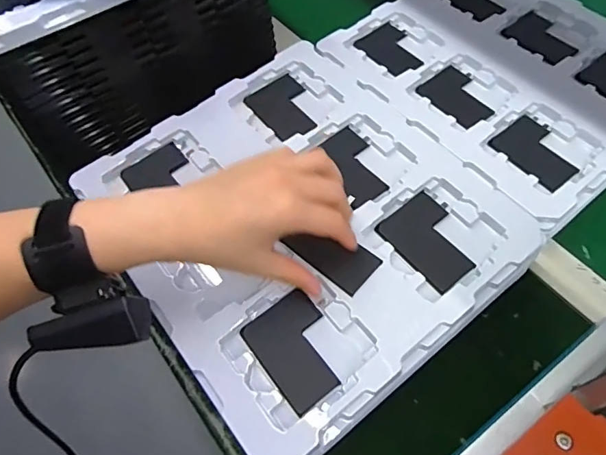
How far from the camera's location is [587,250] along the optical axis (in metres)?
0.43

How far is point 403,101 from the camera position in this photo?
1.581ft

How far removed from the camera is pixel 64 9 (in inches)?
15.30

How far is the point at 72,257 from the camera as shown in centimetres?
28.4

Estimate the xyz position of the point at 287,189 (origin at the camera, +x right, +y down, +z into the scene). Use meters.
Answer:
(-0.010, -0.025, 0.311)

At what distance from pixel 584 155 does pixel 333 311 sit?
0.29m

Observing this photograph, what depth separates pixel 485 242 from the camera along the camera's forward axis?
37.6 cm

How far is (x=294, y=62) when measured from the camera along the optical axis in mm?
492

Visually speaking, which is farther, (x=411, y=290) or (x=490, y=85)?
(x=490, y=85)

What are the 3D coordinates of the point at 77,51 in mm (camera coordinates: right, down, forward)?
(-202, -158, 425)

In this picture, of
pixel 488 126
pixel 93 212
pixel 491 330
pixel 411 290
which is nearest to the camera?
pixel 93 212

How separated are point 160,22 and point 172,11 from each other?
16mm

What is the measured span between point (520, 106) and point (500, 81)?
4.1 cm

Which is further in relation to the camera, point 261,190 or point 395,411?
point 395,411

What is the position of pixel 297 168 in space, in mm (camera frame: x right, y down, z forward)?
(-4, -40, 321)

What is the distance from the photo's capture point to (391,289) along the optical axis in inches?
14.12

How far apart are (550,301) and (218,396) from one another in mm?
293

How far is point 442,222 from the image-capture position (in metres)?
0.39

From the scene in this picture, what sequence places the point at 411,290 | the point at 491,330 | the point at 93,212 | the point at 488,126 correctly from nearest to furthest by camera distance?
1. the point at 93,212
2. the point at 411,290
3. the point at 491,330
4. the point at 488,126

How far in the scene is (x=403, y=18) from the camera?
0.56 m

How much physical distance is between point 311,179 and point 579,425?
0.699 feet

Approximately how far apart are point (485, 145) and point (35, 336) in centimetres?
40.7

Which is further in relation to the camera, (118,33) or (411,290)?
(118,33)
